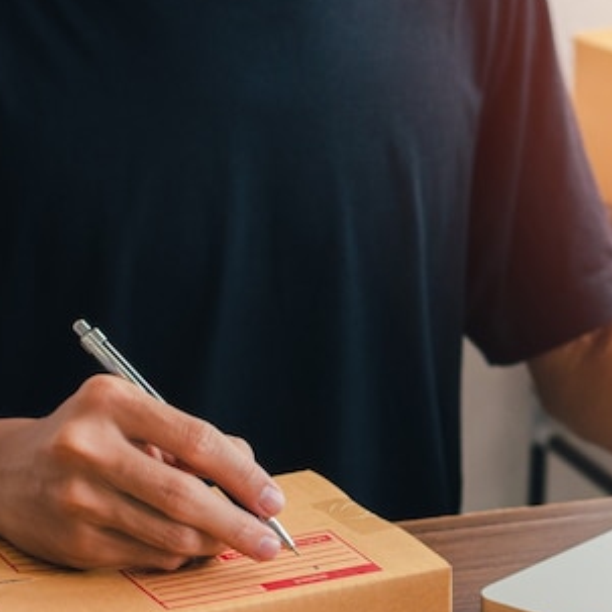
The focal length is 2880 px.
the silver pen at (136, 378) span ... 0.132 m.
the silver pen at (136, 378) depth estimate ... 1.174 m.
